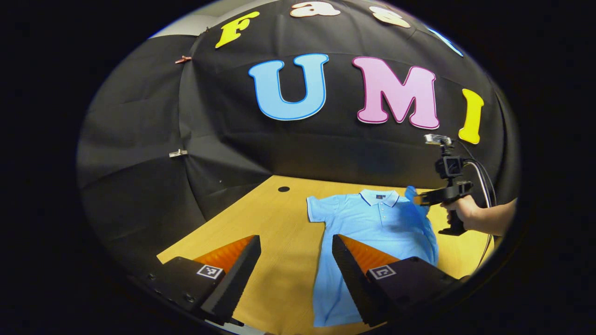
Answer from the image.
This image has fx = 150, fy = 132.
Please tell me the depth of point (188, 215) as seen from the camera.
approx. 600 mm

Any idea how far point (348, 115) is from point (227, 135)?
approx. 569 mm

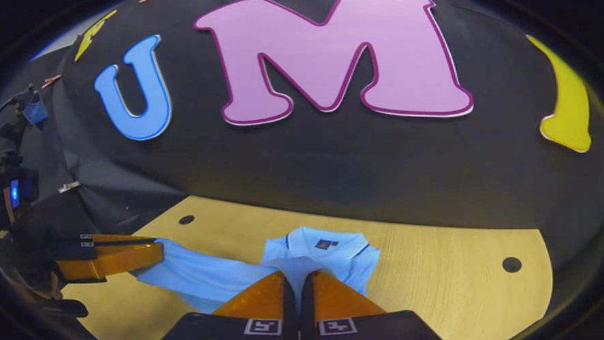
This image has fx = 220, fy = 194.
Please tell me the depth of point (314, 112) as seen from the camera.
approx. 325 mm

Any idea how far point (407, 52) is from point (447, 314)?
approx. 438 mm

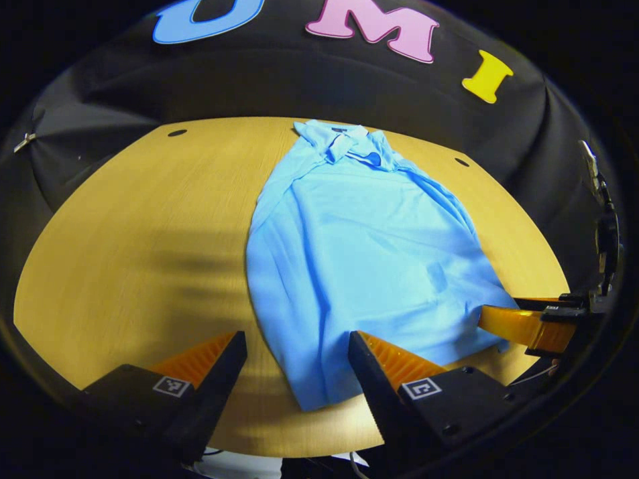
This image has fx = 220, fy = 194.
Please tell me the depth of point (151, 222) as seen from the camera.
approx. 184 mm

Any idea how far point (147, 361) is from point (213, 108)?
approx. 639 mm

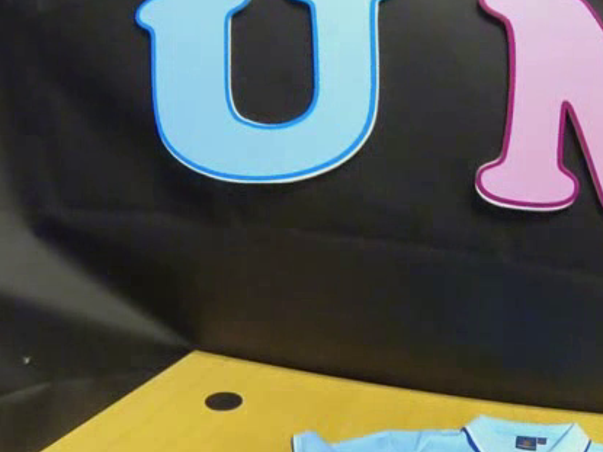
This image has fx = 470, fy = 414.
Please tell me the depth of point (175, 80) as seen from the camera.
approx. 540 mm

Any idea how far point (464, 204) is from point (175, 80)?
approx. 386 mm

